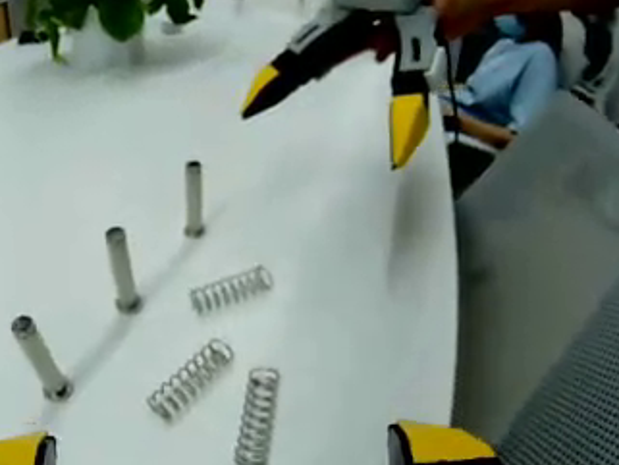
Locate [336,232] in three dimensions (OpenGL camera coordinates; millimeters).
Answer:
(22, 0, -325)

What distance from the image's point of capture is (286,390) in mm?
209

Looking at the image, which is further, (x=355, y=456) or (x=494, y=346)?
(x=494, y=346)

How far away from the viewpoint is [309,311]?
10.12 inches

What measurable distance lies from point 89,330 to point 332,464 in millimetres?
158

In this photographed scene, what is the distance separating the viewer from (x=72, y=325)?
0.695 ft

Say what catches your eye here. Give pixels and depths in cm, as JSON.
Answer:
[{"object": "pins", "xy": [122, 271], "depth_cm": 21.0}]

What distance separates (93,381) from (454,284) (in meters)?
0.256

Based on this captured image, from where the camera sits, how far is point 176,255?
276mm

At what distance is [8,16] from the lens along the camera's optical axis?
112.44 inches

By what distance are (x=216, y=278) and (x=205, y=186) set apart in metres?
0.116

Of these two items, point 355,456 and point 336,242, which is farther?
point 336,242

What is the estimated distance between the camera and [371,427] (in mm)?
199

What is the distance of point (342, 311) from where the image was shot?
261 millimetres

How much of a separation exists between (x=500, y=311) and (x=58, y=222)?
353mm

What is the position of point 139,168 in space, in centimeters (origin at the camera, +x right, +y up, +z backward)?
(-15.9, 6.2, -36.1)

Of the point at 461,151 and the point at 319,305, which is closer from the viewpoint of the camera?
the point at 319,305

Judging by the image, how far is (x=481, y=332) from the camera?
0.292 meters
